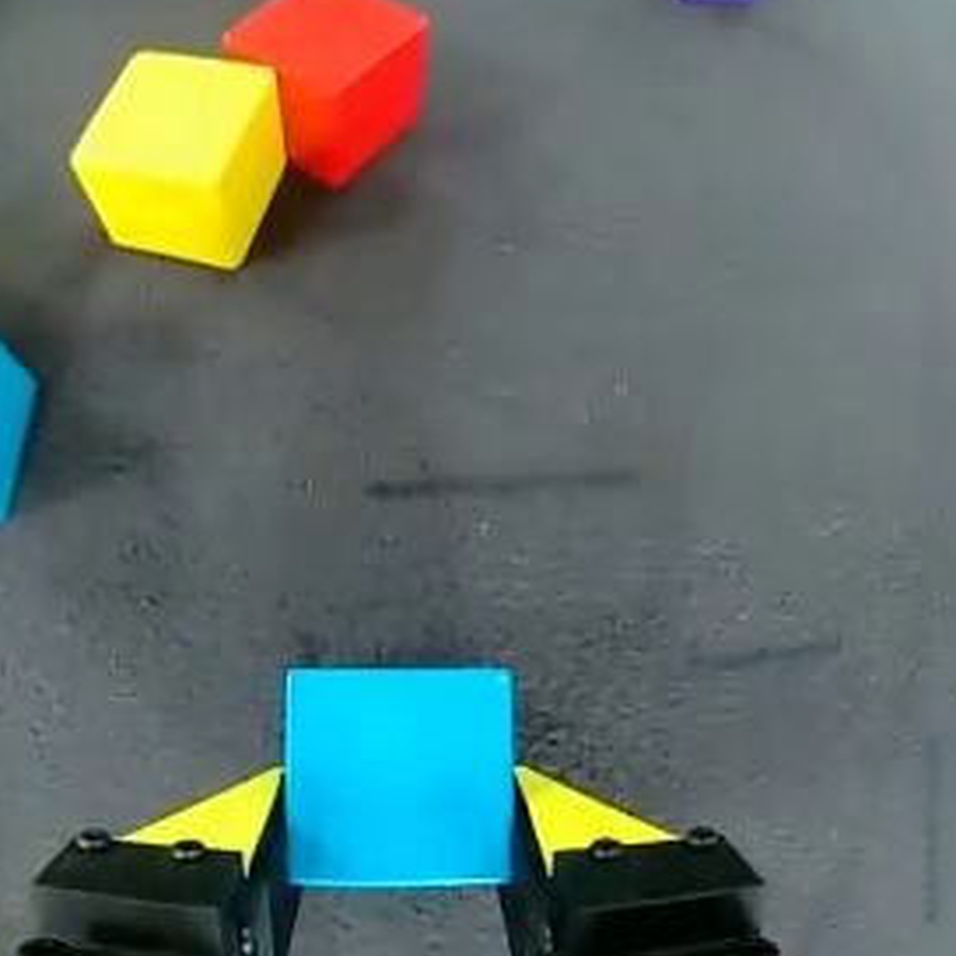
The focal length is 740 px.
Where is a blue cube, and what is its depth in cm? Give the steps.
Position in the image: (397, 765)
Edges: (285, 779), (516, 779)
Size in the image = 516 − 285 = 231 px
Physical size ≈ 3.0 cm
Depth = focal length × physical size ÷ size in the image = 740 × 3.0 ÷ 231 = 9.6 cm
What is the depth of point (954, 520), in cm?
14.1
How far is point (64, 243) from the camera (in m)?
0.139
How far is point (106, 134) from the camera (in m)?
0.112
